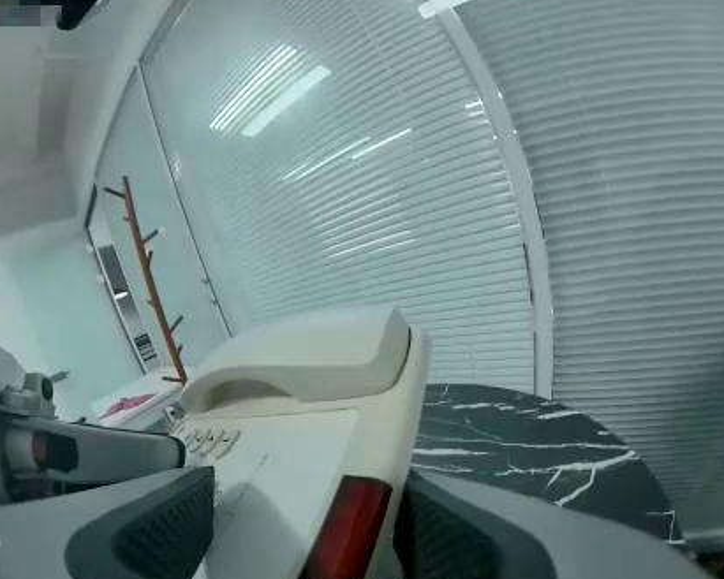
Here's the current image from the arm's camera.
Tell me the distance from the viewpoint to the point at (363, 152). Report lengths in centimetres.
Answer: 62.4 centimetres
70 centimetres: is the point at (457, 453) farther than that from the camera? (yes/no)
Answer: no
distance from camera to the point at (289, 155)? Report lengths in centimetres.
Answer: 70.5 centimetres
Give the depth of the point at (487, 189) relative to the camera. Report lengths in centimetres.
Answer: 53.2 centimetres
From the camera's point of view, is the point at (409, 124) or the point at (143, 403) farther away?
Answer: the point at (143, 403)
